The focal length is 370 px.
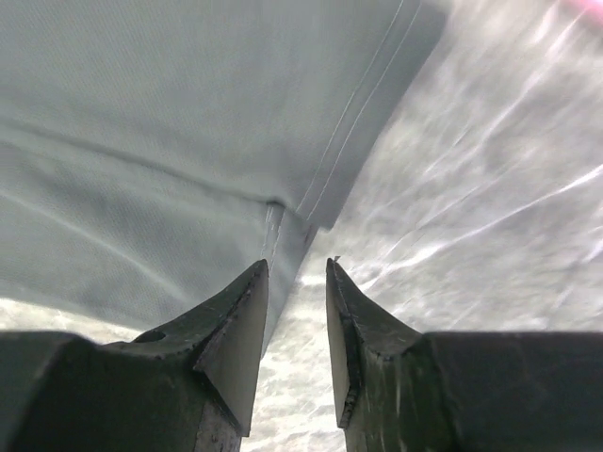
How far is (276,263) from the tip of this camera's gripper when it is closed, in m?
0.057

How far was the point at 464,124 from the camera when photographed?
0.172m

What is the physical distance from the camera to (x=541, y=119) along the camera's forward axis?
173 mm

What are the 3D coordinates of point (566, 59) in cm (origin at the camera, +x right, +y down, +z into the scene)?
(11.3, -7.2, 16.0)

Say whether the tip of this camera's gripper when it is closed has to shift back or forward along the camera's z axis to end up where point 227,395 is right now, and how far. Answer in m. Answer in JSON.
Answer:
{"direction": "back", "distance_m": 0.068}

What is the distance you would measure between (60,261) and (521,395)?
0.720ft

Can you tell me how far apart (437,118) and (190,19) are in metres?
0.112

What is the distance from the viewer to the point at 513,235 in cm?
20.7

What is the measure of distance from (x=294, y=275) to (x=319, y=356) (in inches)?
2.81

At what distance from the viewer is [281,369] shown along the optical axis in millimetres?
250

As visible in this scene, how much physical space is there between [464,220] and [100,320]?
216 mm

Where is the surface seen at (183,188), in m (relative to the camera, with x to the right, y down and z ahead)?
(-0.061, -0.017, 0.179)

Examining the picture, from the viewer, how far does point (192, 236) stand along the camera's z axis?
0.631 ft

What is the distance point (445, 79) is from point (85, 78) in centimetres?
15.1

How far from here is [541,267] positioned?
22.1cm

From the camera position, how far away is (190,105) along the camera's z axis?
15.7 cm

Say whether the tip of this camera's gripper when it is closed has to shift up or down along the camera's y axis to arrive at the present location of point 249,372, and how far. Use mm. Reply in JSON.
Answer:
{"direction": "down", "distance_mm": 26}

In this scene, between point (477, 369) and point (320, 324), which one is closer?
point (477, 369)

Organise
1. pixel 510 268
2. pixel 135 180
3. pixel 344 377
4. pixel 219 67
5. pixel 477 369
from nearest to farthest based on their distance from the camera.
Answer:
pixel 477 369 < pixel 344 377 < pixel 219 67 < pixel 135 180 < pixel 510 268

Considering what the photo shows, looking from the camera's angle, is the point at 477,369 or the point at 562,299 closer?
the point at 477,369

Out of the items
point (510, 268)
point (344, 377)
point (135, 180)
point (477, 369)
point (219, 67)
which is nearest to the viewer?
point (477, 369)

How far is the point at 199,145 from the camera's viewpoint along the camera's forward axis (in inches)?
6.55

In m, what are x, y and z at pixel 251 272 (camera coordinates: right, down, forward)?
(-0.020, 0.017, 0.130)

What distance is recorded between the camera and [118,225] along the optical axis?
18.4 centimetres

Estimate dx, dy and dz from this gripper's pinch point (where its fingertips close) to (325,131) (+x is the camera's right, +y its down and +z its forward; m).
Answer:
(0.013, -0.060, 0.019)

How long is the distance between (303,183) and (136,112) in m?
0.080

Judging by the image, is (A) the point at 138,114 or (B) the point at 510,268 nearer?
(A) the point at 138,114
